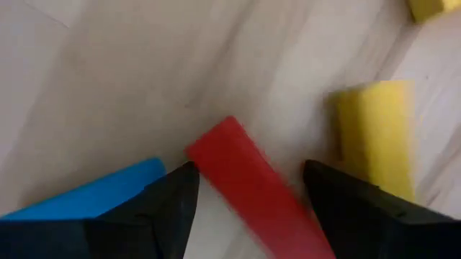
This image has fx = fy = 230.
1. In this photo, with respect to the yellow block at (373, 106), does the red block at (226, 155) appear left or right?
Left
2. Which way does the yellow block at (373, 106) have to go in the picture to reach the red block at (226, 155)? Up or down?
Down
